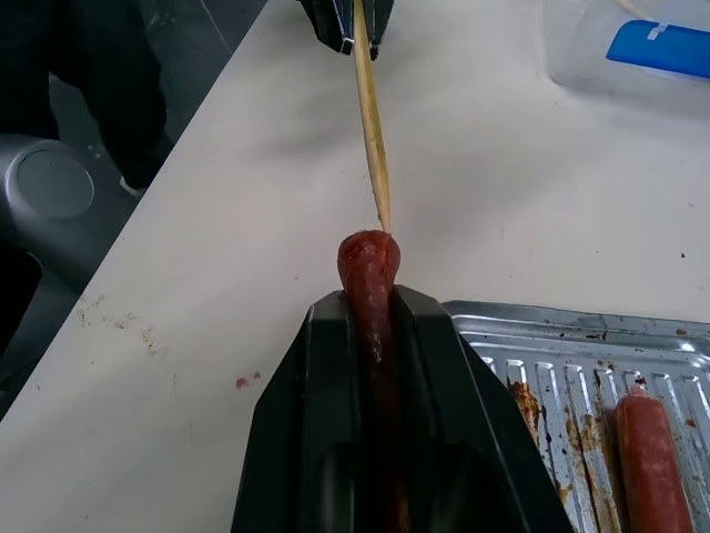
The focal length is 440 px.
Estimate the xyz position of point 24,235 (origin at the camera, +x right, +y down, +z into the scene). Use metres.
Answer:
(-0.244, -0.022, 0.325)

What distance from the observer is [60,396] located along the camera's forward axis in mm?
147

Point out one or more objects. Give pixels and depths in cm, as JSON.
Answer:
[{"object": "sausage", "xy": [369, 291], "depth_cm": 8.9}]

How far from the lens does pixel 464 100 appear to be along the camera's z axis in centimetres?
26.1

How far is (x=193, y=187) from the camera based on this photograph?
0.20 meters

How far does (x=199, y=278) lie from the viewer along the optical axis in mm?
178

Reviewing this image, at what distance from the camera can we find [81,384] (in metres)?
0.15

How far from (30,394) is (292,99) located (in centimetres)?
18.4

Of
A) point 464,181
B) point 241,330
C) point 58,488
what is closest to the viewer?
point 58,488

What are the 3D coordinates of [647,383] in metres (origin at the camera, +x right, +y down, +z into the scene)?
(0.120, 0.047, 0.173)

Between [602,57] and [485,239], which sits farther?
[602,57]

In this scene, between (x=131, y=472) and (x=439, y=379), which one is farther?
(x=131, y=472)

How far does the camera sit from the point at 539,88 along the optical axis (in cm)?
27.6

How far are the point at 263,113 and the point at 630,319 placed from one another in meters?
0.20

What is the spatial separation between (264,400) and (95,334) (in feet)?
0.40

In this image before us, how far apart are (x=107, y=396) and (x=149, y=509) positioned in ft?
0.13

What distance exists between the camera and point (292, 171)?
0.704 ft

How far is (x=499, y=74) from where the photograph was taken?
0.914 ft
